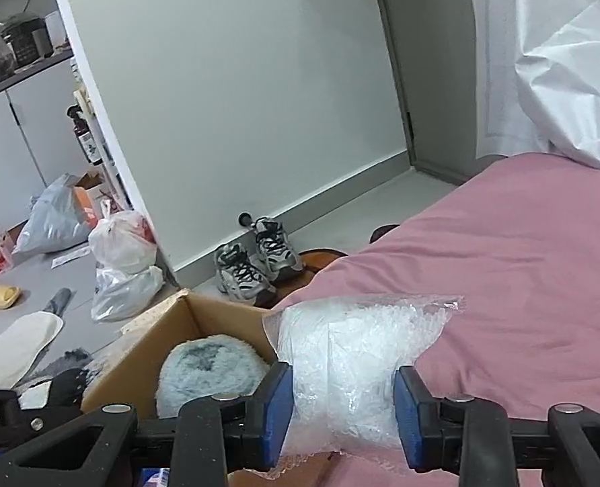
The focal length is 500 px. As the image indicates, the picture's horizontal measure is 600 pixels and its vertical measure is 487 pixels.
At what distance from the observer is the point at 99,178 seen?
1.78 m

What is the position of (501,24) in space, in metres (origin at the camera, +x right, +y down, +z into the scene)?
(0.313, -0.352, 0.698)

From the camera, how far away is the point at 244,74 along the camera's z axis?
4.507 ft

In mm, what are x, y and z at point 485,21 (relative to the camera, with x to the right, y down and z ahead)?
(297, -368, 725)

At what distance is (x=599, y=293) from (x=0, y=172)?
8.188 ft

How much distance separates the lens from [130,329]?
1338mm

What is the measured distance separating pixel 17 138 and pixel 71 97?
13.03 inches

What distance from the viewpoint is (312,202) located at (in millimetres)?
1609

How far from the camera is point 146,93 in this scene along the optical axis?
1.26 metres

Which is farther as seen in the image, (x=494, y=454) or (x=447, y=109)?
(x=447, y=109)

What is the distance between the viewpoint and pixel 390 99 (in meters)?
1.64

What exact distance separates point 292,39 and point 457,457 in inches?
57.65

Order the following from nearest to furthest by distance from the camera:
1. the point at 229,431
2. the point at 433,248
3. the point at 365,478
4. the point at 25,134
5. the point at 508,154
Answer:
the point at 229,431 < the point at 365,478 < the point at 433,248 < the point at 508,154 < the point at 25,134

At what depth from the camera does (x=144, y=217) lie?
1.45m

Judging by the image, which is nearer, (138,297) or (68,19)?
(68,19)

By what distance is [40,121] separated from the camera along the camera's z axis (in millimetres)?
2156

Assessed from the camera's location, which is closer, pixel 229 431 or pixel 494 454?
pixel 494 454

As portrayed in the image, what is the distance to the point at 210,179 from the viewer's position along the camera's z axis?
1434mm

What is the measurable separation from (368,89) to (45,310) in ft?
4.35

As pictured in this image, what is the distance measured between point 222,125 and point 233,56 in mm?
200

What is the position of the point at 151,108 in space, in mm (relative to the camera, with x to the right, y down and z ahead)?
(-402, -362, 1278)

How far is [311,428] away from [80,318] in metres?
1.55

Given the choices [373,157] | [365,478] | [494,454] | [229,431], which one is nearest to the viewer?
[494,454]
